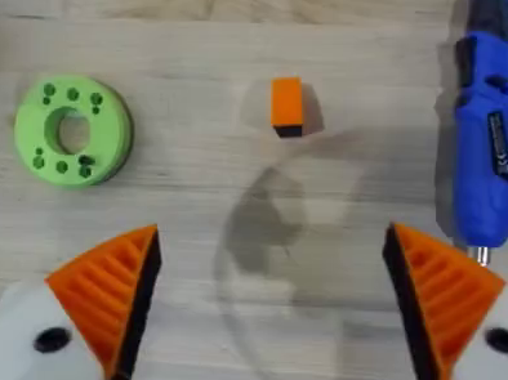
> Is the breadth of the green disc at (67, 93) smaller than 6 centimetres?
No
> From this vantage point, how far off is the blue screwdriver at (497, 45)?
About 32.5 centimetres
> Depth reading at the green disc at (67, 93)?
About 36.8 centimetres
